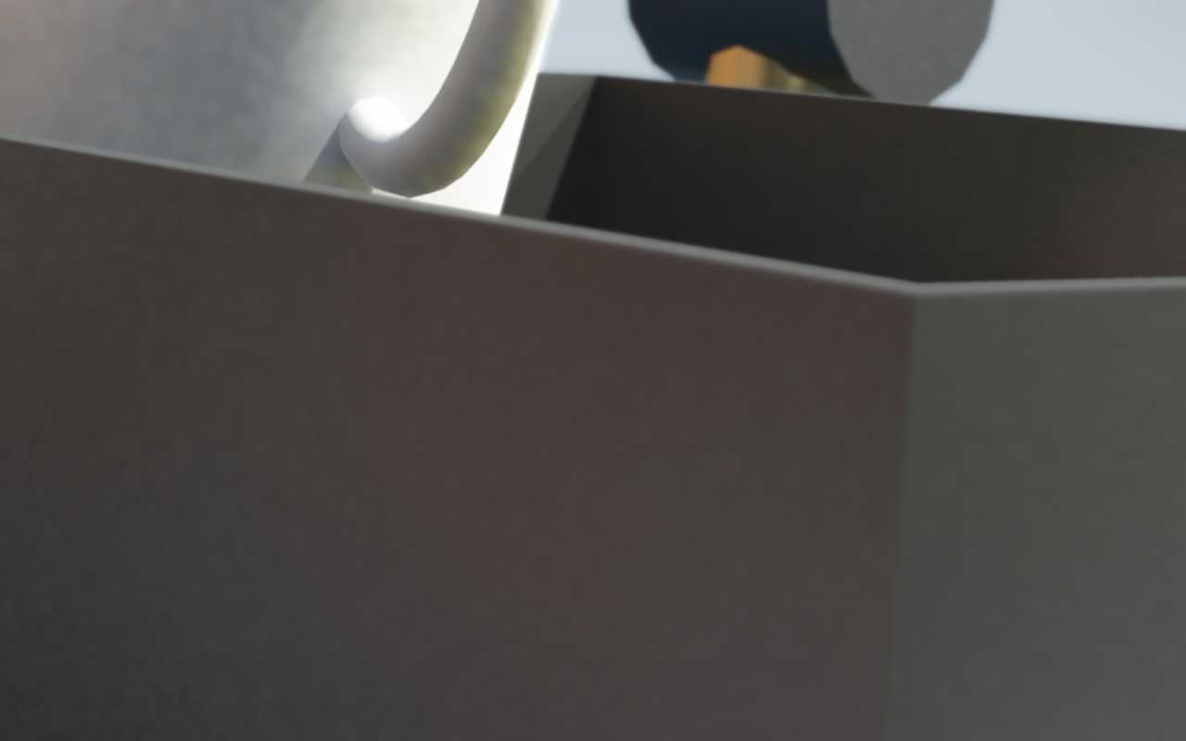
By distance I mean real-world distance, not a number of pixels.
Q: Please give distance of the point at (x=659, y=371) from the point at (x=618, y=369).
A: ~0.5 cm
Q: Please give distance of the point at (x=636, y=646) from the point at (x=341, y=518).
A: ~4.4 cm
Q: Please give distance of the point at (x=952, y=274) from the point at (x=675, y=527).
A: ~34.6 cm
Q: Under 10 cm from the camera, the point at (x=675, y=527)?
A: no
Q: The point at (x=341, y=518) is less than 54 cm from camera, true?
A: yes
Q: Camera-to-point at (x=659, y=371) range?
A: ~22.3 cm
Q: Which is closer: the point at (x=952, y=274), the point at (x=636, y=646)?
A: the point at (x=636, y=646)
